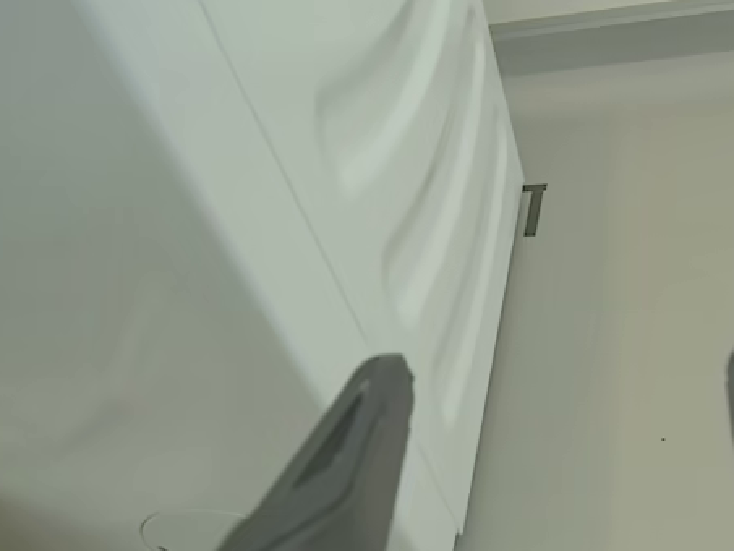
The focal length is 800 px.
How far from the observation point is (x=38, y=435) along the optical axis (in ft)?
1.416

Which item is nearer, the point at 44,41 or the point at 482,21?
the point at 44,41

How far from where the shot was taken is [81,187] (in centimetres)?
30.0

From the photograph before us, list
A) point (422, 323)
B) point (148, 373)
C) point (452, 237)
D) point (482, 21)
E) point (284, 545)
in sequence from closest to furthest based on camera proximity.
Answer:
1. point (284, 545)
2. point (148, 373)
3. point (422, 323)
4. point (452, 237)
5. point (482, 21)

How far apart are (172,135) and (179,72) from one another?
0.022 m

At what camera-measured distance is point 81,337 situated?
0.364m

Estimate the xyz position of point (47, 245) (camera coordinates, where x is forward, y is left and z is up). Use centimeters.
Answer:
(32.7, 11.2, 1.1)

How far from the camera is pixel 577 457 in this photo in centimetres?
54.3

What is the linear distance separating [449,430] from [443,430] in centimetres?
1.3

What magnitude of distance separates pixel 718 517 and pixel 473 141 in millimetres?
318

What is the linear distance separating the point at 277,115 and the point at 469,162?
0.266m

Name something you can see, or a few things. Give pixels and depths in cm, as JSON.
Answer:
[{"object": "washing machine", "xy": [185, 93], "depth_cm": 28.5}]

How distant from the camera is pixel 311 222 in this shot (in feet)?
1.177

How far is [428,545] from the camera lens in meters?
0.459

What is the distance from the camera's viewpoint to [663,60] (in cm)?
85.1

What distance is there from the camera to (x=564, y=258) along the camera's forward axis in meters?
0.685

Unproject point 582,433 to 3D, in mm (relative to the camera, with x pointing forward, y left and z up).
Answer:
(555, -152, -113)

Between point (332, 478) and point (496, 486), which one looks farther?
point (496, 486)
